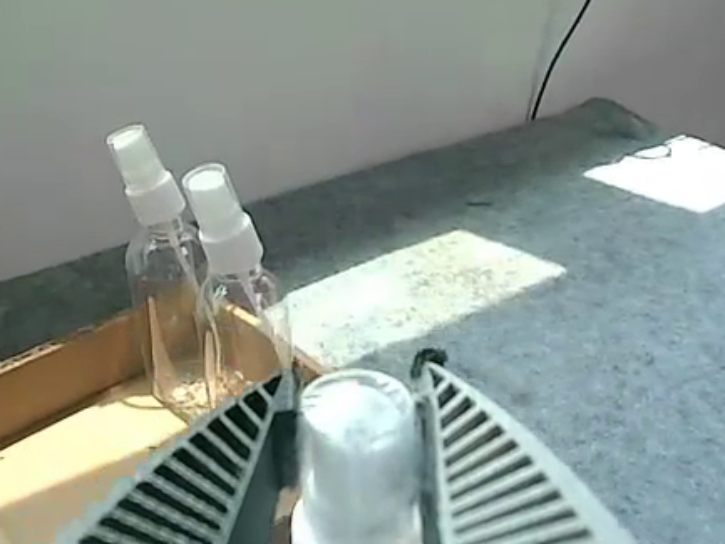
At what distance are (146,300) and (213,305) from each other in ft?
0.117

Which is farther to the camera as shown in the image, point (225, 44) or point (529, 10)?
point (529, 10)

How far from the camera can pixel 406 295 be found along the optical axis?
472mm

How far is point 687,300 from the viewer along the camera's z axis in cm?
47.9

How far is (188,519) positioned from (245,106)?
45.9 cm

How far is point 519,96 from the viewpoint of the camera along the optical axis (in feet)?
2.302

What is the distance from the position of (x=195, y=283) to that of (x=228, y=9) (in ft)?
0.719

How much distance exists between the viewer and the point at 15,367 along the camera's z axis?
1.153ft

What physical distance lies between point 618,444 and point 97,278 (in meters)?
0.321

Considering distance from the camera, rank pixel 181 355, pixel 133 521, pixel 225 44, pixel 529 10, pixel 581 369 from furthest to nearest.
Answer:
pixel 529 10
pixel 225 44
pixel 581 369
pixel 181 355
pixel 133 521

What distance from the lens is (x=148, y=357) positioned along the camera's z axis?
376 mm

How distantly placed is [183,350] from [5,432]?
0.304 feet

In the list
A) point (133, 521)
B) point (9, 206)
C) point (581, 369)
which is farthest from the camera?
point (9, 206)

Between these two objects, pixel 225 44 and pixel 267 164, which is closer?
pixel 225 44

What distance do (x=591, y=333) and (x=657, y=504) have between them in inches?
4.82

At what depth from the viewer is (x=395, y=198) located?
0.581 m

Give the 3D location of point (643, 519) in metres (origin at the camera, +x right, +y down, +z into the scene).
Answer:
(0.122, 0.108, 0.336)

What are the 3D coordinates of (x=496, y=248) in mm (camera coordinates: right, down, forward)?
(92, -16, 524)

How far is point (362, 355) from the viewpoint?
0.423 meters

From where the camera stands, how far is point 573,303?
0.471 m

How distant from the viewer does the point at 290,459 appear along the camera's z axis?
0.125 m

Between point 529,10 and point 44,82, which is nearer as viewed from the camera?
point 44,82

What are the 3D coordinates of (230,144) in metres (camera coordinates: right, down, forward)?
(-0.094, -0.091, 0.534)
